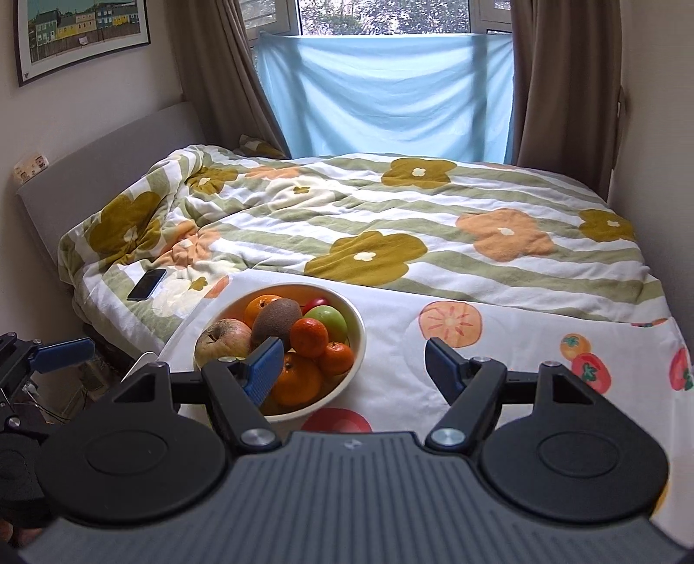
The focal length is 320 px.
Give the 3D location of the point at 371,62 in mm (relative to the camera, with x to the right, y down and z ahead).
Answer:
(100, -995, 1337)

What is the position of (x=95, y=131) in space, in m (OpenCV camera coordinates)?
(-1.112, -0.595, 0.978)

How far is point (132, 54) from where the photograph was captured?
104.5 cm

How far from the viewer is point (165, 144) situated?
1.305 m

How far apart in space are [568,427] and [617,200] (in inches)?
60.33

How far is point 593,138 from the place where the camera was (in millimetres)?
1061

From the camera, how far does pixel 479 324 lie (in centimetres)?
38.0

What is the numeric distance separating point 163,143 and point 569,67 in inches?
73.40

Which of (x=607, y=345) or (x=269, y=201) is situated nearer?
(x=607, y=345)

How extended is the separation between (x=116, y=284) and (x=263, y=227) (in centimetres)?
50.8

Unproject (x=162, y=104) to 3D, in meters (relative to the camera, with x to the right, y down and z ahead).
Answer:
(-1.000, -0.867, 1.338)

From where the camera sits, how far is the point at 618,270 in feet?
2.074

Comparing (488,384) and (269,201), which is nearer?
(488,384)

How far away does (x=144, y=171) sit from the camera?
1.185 metres

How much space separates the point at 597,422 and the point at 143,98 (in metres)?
1.819

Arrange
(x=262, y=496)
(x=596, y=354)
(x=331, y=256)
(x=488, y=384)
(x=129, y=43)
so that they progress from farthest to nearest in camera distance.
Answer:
(x=129, y=43) > (x=331, y=256) > (x=596, y=354) > (x=488, y=384) > (x=262, y=496)

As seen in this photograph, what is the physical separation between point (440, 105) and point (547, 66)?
0.573 metres

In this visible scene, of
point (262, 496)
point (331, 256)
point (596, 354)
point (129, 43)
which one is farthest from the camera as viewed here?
point (129, 43)

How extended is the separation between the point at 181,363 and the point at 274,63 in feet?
5.332

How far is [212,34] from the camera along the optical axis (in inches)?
49.06

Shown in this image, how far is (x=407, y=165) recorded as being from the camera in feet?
4.016

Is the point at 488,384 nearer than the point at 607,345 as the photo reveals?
Yes

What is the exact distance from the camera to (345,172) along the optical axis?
4.094ft
